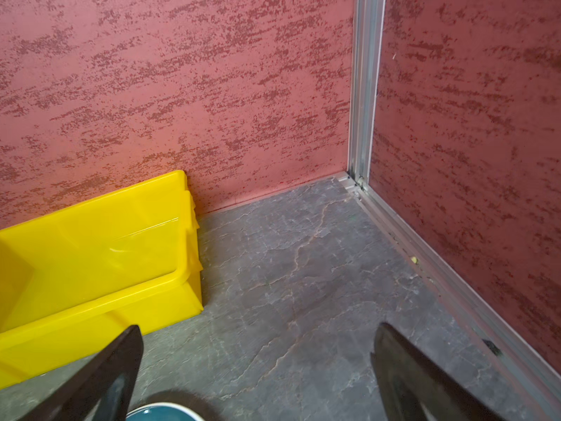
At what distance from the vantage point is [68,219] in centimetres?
39.4

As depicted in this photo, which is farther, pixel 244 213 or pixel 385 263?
pixel 244 213

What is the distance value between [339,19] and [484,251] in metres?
0.372

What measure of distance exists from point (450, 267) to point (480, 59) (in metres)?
0.261

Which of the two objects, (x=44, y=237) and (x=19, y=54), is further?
(x=44, y=237)

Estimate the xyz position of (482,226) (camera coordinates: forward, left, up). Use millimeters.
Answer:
(321, -246, -18)

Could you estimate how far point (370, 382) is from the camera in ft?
0.836

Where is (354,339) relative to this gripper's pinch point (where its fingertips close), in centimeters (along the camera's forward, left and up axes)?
(19.0, -9.4, -8.9)

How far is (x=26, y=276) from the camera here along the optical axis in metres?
0.394

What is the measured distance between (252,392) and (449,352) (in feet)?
0.686

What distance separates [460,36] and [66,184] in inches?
23.95

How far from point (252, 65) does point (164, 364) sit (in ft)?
1.390

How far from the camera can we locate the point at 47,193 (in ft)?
1.257

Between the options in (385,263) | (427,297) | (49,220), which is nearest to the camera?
(427,297)

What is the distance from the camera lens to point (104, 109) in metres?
0.340

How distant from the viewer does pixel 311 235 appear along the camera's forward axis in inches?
15.98

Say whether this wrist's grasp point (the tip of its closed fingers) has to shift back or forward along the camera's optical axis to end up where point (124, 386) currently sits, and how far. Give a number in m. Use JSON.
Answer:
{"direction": "back", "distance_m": 0.017}

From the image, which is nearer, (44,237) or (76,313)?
(76,313)

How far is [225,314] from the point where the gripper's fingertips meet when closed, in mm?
251

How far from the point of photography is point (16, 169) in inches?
13.64

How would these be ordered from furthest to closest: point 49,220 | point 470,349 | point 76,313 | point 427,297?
point 49,220 > point 427,297 > point 470,349 > point 76,313

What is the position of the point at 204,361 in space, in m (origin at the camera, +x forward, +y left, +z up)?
(0.282, 0.094, -0.173)

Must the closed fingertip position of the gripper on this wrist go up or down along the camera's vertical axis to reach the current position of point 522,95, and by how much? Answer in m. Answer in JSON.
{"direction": "up", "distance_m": 0.149}

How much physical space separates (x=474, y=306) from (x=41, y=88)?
0.662m

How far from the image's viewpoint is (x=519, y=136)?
0.257 meters

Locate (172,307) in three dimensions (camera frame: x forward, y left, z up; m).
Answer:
(0.289, 0.139, -0.116)

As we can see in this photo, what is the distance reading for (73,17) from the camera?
0.894ft
